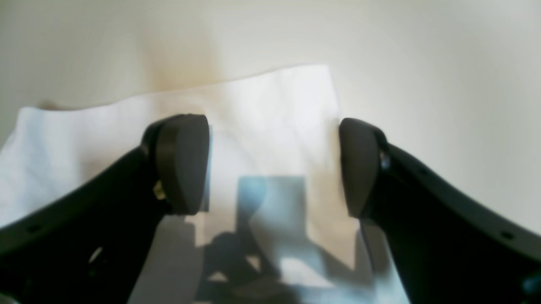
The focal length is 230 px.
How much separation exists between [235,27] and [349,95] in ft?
0.249

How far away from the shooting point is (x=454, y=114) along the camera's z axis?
0.380 feet

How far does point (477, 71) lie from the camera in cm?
11.7

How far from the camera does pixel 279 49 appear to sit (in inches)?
5.10

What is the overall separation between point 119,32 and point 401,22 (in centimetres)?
16.5

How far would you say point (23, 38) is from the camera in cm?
15.0

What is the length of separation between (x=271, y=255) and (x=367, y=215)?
5.9cm

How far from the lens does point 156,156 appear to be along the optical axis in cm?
7.4

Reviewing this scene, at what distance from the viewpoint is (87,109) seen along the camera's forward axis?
13.9cm

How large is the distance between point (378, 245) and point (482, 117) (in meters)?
0.082

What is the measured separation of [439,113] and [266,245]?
0.111m

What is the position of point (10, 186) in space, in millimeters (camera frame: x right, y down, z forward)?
(-159, 21, 139)

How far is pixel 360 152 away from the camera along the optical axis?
0.083 m

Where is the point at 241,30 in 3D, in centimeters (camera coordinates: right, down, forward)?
(-1.7, -7.0, 13.3)

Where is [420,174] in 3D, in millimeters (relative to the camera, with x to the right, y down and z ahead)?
(41, 6, 64)

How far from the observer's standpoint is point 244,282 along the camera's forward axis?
11.8cm

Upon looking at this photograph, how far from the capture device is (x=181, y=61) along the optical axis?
0.443 feet

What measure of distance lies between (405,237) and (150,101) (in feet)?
0.456
